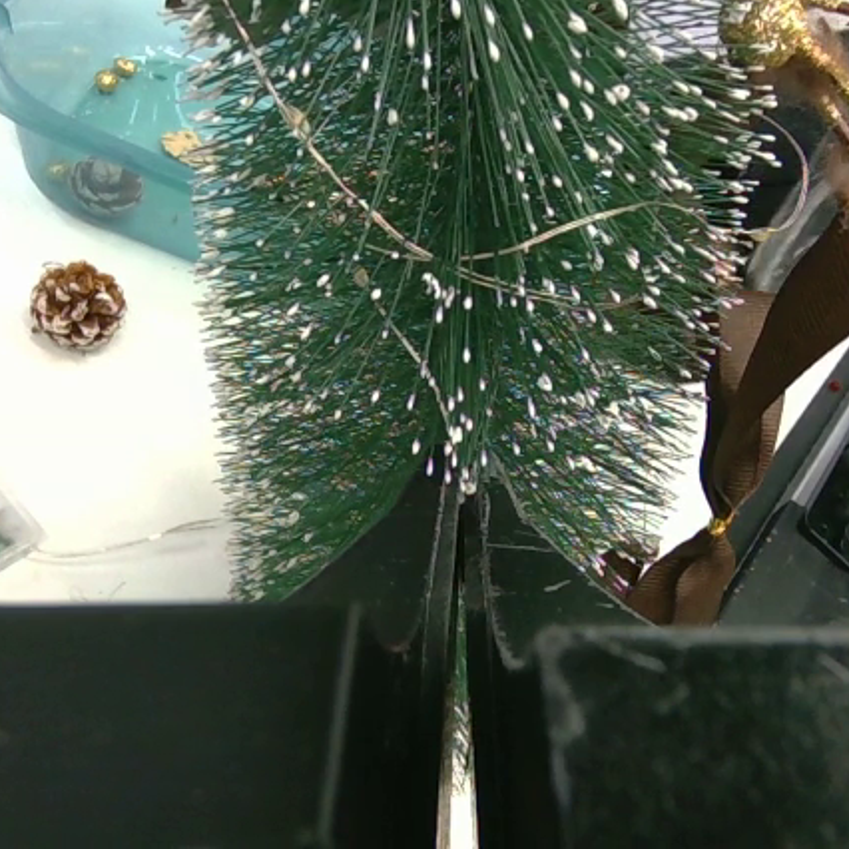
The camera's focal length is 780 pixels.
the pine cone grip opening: 4 cm.
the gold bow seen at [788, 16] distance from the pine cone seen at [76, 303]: 35 cm.
